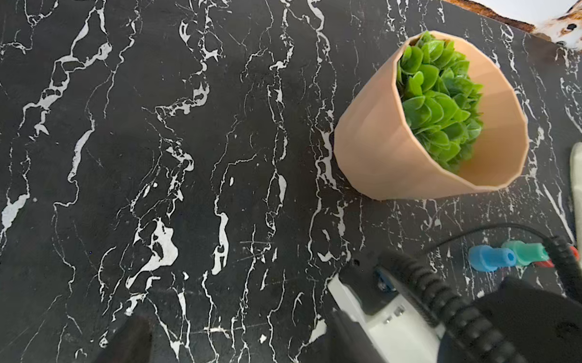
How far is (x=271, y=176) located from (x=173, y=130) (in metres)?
0.107

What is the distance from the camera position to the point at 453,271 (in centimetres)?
39.9

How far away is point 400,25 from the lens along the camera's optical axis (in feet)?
1.548

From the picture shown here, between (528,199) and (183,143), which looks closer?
(183,143)

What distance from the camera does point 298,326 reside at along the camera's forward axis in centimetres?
30.9

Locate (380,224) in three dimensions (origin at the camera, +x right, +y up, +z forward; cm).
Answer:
(9.2, -4.1, 37.3)

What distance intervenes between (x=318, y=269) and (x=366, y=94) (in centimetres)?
16.2

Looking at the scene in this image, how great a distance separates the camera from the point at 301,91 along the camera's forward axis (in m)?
0.374

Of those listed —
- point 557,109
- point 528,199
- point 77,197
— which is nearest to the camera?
point 77,197

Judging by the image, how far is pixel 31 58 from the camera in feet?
0.847

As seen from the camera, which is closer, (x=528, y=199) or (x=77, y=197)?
(x=77, y=197)

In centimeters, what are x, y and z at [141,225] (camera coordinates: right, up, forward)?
(-13.2, -3.6, 27.0)

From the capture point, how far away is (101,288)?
9.74 inches

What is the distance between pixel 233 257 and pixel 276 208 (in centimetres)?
6.2

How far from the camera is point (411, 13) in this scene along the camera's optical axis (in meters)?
0.489

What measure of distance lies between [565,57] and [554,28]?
0.181ft

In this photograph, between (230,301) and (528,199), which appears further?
(528,199)

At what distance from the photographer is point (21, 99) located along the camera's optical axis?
0.814ft

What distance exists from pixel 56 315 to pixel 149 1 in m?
0.297

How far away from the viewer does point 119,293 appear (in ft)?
0.827

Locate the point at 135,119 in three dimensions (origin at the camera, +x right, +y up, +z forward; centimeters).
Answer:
(-15.0, 5.6, 28.6)

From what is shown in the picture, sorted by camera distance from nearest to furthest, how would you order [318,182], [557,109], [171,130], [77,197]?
[77,197] → [171,130] → [318,182] → [557,109]

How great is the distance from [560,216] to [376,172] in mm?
331
